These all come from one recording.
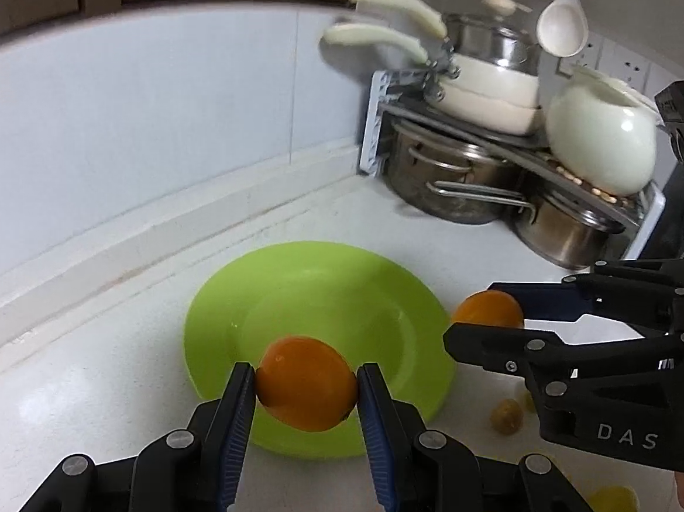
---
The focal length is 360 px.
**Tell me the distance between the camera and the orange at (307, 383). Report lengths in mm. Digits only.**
104

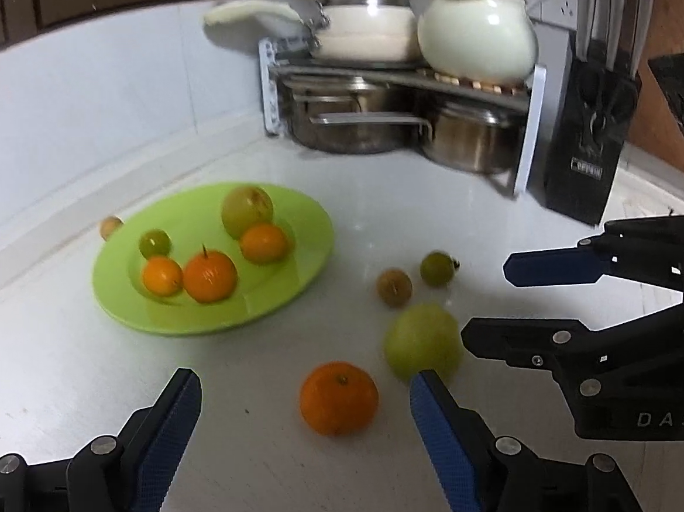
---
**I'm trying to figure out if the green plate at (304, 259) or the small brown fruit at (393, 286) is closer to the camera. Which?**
small brown fruit

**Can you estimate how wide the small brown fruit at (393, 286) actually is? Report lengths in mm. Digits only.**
27

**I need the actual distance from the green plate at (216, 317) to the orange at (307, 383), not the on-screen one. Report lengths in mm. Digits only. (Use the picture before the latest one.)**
196

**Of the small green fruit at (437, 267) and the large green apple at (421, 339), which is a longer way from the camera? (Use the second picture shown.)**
small green fruit

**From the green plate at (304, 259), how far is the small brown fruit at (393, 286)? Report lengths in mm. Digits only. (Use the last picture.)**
76

